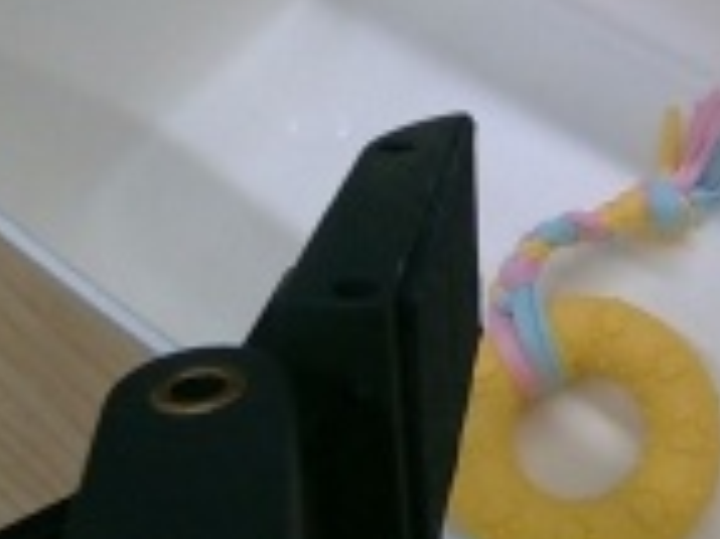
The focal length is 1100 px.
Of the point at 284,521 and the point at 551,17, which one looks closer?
the point at 284,521

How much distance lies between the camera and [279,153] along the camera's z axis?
0.340 m

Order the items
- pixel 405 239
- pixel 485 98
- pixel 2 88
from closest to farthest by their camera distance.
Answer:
pixel 405 239
pixel 2 88
pixel 485 98

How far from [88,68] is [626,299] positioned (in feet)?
0.540

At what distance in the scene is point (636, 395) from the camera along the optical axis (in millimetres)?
276

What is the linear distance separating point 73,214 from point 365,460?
0.271 m

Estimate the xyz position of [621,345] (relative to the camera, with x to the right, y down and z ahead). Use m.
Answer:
(0.068, 0.020, 0.279)

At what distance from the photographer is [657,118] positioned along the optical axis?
1.021ft

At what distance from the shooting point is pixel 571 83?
0.325 m

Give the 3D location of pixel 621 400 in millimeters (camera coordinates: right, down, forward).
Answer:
(68, 34, 280)

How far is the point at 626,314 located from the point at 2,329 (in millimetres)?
176

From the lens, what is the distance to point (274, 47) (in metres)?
0.357

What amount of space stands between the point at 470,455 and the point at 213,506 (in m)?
0.218

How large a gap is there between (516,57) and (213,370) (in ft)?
0.898

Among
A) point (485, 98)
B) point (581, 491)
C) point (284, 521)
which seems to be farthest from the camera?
point (485, 98)

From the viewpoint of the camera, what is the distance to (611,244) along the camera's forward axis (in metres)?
0.299

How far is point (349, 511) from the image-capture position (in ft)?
0.268

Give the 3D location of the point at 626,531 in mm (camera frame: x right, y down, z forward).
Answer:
(64, 63, 262)

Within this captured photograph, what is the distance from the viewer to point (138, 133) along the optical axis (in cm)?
34.7

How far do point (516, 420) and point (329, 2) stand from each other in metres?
0.155

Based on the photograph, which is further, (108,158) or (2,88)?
(108,158)

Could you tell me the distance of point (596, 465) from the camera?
274mm
